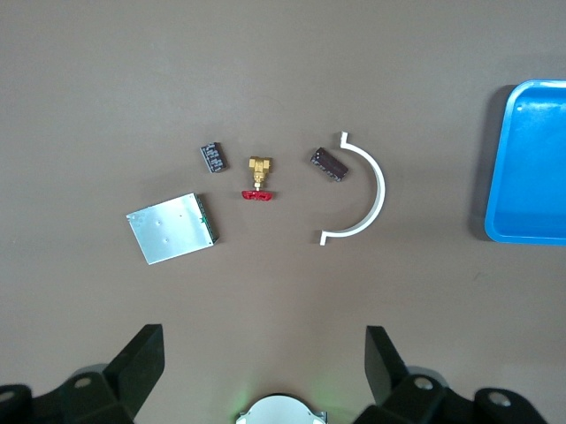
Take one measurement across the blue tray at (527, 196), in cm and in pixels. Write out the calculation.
Physical size ≈ 26.1 cm
Opposite edges: (525, 82), (525, 243)
Size in pixels = 243 - 82 = 161 px
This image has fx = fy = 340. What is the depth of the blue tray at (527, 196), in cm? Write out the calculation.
Distance = focal length × physical size / size in pixels = 340 × 26.1 / 161 = 55.1 cm
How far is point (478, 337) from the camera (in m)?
0.664
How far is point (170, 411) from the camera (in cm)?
74.0
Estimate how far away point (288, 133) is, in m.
0.587
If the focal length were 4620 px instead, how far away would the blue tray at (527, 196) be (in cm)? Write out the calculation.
Distance = focal length × physical size / size in pixels = 4620 × 26.1 / 161 = 749.0 cm
